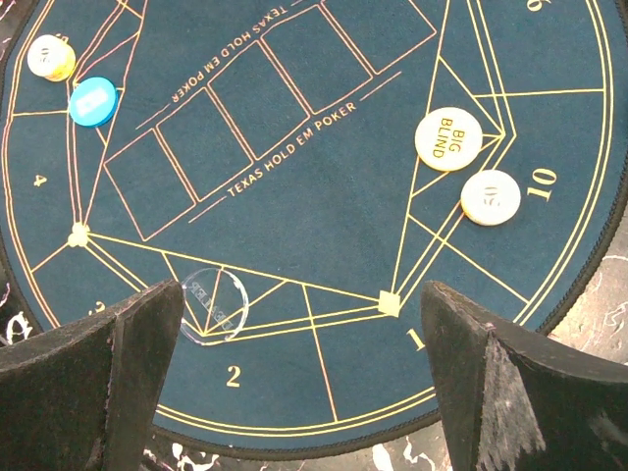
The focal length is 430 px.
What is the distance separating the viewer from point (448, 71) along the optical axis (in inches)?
13.38

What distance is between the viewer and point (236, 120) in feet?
1.231

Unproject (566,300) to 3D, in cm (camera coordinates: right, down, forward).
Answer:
(18.0, 4.6, 29.7)

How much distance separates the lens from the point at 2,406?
65 millimetres

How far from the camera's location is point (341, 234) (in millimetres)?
340

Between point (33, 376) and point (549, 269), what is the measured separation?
317 millimetres

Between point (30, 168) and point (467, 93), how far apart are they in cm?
41.4

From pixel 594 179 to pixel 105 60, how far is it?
0.444m

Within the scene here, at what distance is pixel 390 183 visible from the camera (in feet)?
1.105

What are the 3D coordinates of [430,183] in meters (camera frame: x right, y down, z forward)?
(0.091, -0.041, 0.331)

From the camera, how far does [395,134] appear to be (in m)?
0.342

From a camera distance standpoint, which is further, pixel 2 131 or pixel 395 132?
pixel 2 131

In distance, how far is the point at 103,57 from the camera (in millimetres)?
420

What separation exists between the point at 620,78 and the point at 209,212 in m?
0.338

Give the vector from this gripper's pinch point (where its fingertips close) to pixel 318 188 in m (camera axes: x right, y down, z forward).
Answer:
(0.009, -0.057, 0.200)

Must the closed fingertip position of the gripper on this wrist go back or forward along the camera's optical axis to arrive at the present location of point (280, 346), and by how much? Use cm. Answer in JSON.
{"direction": "forward", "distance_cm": 19.2}

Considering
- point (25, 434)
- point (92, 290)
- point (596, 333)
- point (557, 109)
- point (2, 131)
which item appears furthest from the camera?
point (2, 131)

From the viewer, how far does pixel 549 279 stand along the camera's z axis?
0.990ft

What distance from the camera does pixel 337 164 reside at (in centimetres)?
34.8

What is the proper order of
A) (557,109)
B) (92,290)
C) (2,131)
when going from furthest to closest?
(2,131) → (92,290) → (557,109)

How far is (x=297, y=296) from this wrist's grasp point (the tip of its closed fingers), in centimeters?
19.7

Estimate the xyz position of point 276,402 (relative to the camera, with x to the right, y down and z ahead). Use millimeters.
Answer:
(-30, 133, 336)

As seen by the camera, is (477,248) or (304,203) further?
(304,203)

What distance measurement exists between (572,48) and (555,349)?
0.324 m

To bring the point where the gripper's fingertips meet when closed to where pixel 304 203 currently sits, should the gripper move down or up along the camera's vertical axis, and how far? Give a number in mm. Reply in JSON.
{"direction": "up", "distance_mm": 45}

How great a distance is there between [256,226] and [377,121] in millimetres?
132

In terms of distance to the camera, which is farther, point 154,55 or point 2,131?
point 2,131
